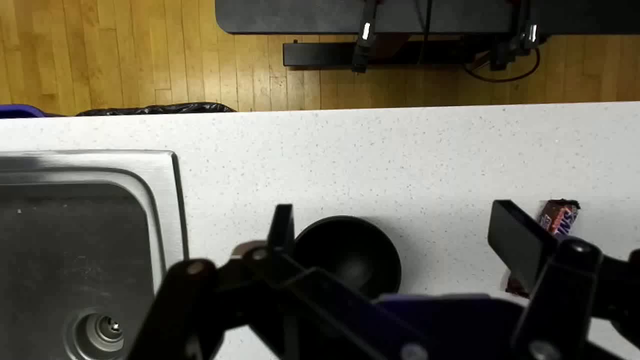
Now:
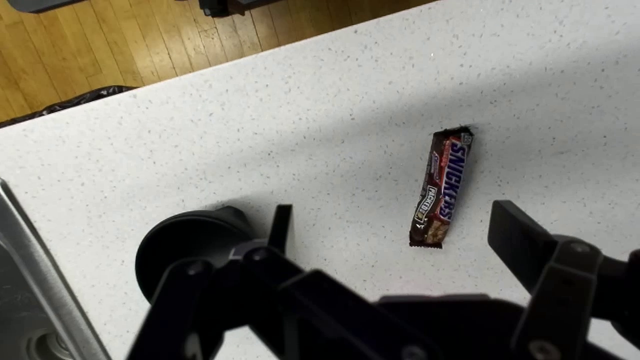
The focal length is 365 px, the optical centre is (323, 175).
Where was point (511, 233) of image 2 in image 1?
on the gripper
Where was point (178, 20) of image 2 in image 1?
[255, 63]
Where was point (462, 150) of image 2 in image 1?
[570, 218]
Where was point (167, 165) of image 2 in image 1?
[320, 176]
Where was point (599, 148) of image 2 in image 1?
out of view
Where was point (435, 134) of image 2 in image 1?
[549, 201]
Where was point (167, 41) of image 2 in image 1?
[239, 77]
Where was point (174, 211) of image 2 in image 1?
[311, 215]
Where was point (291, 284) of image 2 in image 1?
on the gripper
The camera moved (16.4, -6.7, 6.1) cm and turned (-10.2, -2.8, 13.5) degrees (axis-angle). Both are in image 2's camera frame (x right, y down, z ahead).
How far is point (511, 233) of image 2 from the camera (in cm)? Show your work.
Match in image 1: it moves with the camera, so can't triangulate
Estimated depth ≈ 14.1 cm
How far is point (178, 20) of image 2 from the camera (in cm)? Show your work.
Match in image 1: (255, 63)
Lens distortion: small
With the camera's turn undone = (255, 63) rotated by (10.2, 2.8, -13.5) degrees = (236, 8)
Disparity in x = 236 - 178 = 58 px
Pixels from centre = 236 - 323 = -87 px
Depth = (focal length * move right - pixels from centre * move ahead) / disparity = (365 * 16.4 - (-87) * 6.1) / 58 = (5986 - (-530.7)) / 58 = 6516.7 / 58 = 112.4 cm
